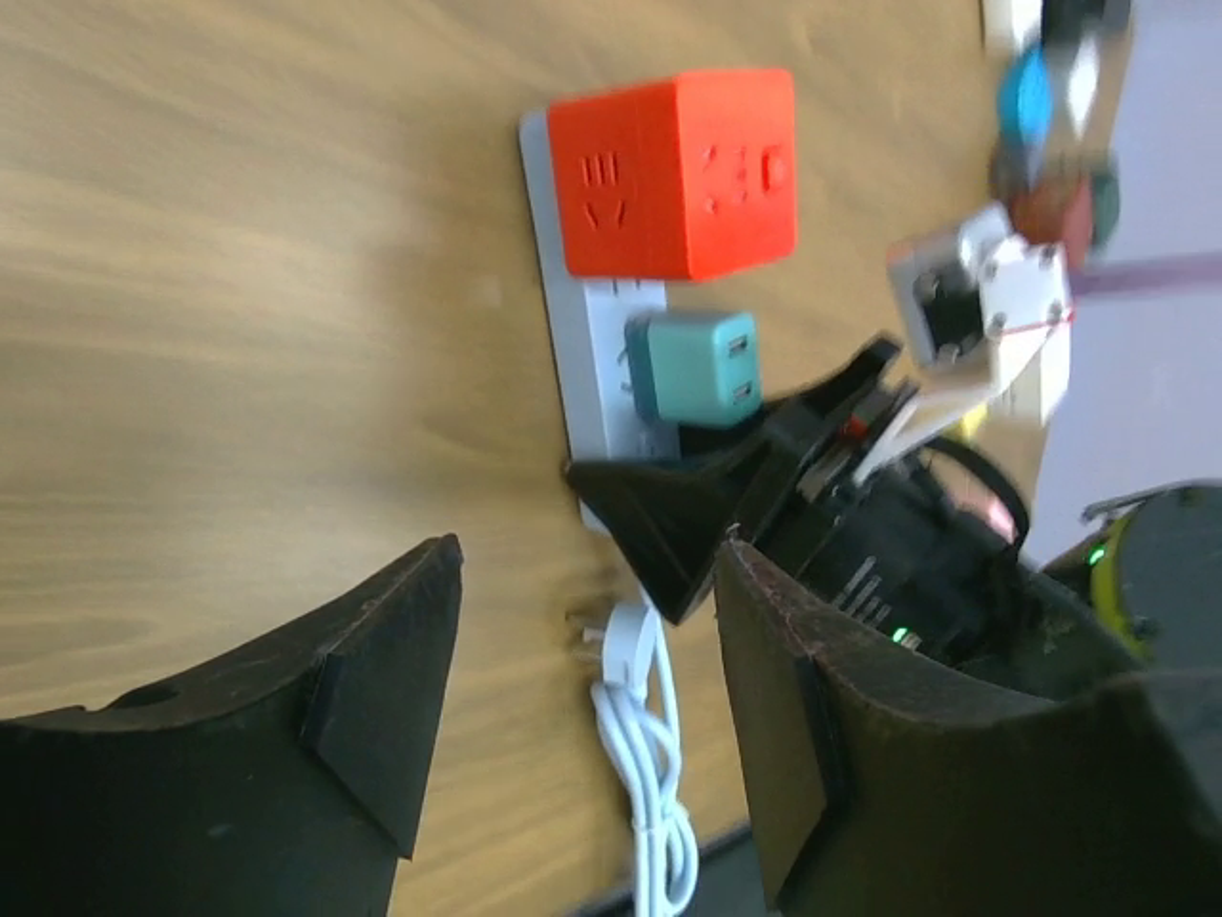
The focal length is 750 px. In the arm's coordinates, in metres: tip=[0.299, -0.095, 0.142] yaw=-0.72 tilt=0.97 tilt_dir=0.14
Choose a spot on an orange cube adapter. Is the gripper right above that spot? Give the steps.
Orange cube adapter: pixel (673, 172)
Going straight down, the gripper lands at: (318, 459)
Offset right in the picture ≈ 0.078 m
Offset up in the picture ≈ 0.086 m
Picture right, in the arm's axes = (cos(yaw), sin(yaw)) = (cos(-0.72), sin(-0.72)) = (0.752, -0.659)
Picture up, in the arm's axes = (-sin(yaw), cos(yaw)) = (0.659, 0.752)
Move = offset right * picture right + offset up * picture up = 0.078 * (0.752, -0.659) + 0.086 * (0.659, 0.752) = (0.115, 0.013) m
Target = tip + move = (0.299, -0.095) + (0.115, 0.013) = (0.414, -0.082) m
Distance to move = sqrt(0.115^2 + 0.013^2) = 0.116 m
Lined up (within 0.02 m)? 0.116 >= 0.02, so no
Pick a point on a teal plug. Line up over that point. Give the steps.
Teal plug: pixel (697, 369)
Going straight down, the gripper lands at: (318, 459)
Offset right in the picture ≈ 0.116 m
Offset up in the picture ≈ 0.024 m
Picture right, in the arm's axes = (cos(yaw), sin(yaw)) = (cos(-0.72), sin(-0.72)) = (0.752, -0.659)
Picture up, in the arm's axes = (-sin(yaw), cos(yaw)) = (0.659, 0.752)
Move = offset right * picture right + offset up * picture up = 0.116 * (0.752, -0.659) + 0.024 * (0.659, 0.752) = (0.103, -0.058) m
Target = tip + move = (0.299, -0.095) + (0.103, -0.058) = (0.402, -0.153) m
Distance to move = sqrt(0.103^2 + (-0.058)^2) = 0.118 m
Lined up to begin with (within 0.02 m)? 0.118 >= 0.02, so no
